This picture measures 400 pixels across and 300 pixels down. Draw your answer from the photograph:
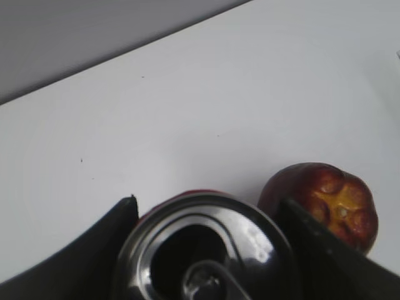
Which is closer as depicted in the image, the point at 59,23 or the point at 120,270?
the point at 120,270

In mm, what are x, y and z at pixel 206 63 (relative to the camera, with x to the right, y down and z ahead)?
(6, -70, 282)

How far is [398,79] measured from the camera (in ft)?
0.900

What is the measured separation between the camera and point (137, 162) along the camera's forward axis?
0.257 meters

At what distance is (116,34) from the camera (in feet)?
0.852

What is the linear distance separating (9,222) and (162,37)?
0.204 m

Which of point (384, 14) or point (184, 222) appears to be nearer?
point (184, 222)

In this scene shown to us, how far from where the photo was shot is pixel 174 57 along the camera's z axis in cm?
28.3

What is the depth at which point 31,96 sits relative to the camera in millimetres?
273

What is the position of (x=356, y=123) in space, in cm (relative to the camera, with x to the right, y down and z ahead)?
(13.3, -1.4, 26.4)

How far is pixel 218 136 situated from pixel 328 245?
0.183 m

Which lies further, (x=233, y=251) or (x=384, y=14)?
(x=384, y=14)

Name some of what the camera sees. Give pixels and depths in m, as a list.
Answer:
- cola (203, 247): 0.101 m
- fruit (325, 203): 0.172 m

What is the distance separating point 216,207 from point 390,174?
0.210m

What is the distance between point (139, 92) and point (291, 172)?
0.150m

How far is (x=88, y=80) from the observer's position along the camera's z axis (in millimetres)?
277

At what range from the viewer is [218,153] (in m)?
0.258

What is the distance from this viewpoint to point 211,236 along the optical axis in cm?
10.2
